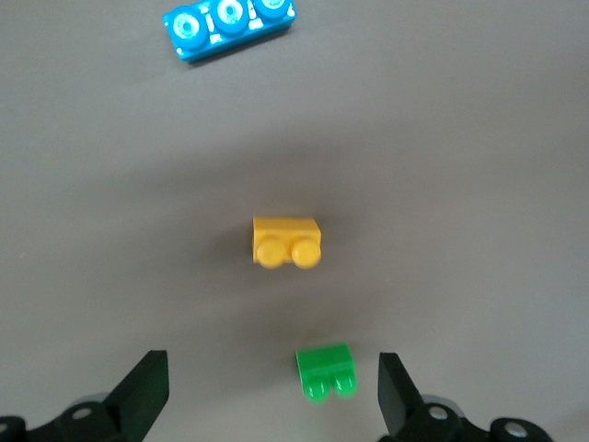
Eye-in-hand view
If the blue three-stud brick near (205, 28) slides left in the image, does the sideways gap between it and the green two-stud brick near (326, 367) get smaller?
1. yes
2. no

2

If the blue three-stud brick near (205, 28) and the green two-stud brick near (326, 367) were towed in a line straight toward the camera, would the blue three-stud brick near (205, 28) be in front?
1. no
2. yes

2

If you widened the canvas to add room next to the blue three-stud brick near (205, 28) on the side away from the green two-stud brick near (326, 367), which edge would you extend, left or right?
1. left
2. right

1

Rotate this image 180 degrees: would the green two-stud brick near (326, 367) then appear higher than the blue three-stud brick near (205, 28)?
1. yes
2. no

1

